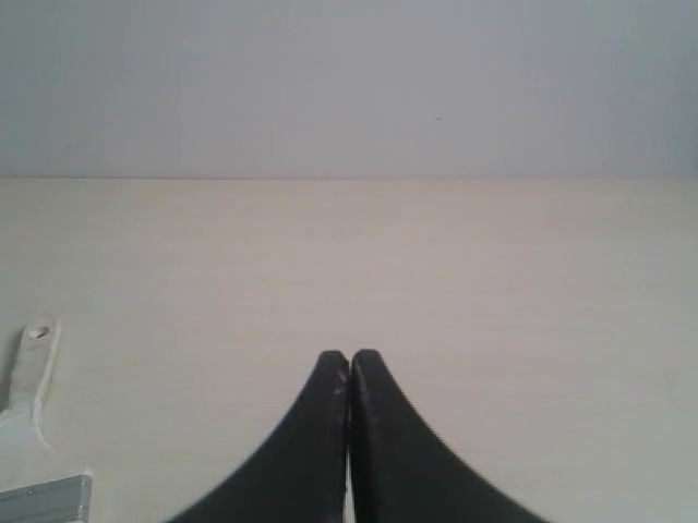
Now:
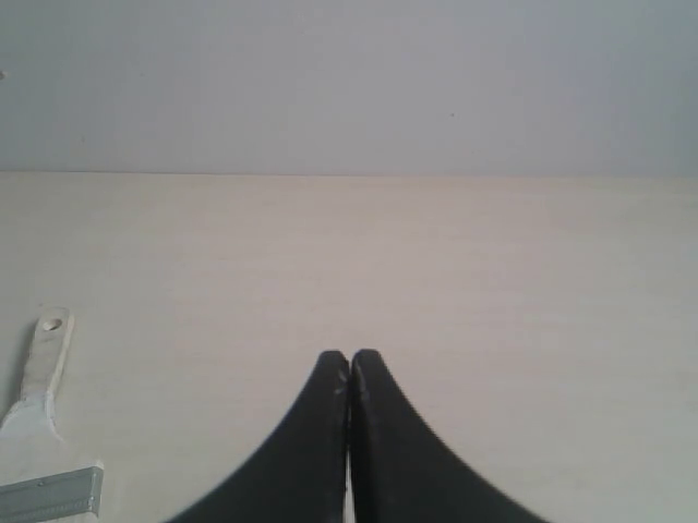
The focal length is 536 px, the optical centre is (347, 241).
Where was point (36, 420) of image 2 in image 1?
[24, 428]
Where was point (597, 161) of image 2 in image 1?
[582, 162]
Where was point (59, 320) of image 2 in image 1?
[46, 328]
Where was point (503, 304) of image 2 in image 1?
[491, 304]
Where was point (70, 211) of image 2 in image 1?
[57, 217]
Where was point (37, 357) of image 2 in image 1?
[24, 365]
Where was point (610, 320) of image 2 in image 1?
[597, 319]
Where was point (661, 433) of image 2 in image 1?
[648, 430]
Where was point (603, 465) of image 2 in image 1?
[591, 463]
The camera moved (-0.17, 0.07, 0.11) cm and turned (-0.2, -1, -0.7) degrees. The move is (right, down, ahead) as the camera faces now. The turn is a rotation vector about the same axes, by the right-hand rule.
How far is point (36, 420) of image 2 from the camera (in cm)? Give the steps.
Match in image 1: (24, 428)
Lens distortion: small
Without the rotation = (24, 428) rotated by (0.2, 1, 0.7) degrees = (35, 420)
Disparity in x = 35 - 36 = -1 px, too small to triangulate
Estimated depth ≈ 35.4 cm
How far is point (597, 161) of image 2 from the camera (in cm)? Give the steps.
Match in image 1: (582, 162)
Lens distortion: small
Without the rotation = (582, 162) rotated by (0.2, 1, 0.7) degrees = (594, 162)
Disparity in x = 594 - 597 = -3 px, too small to triangulate
Estimated depth ≈ 64.9 cm
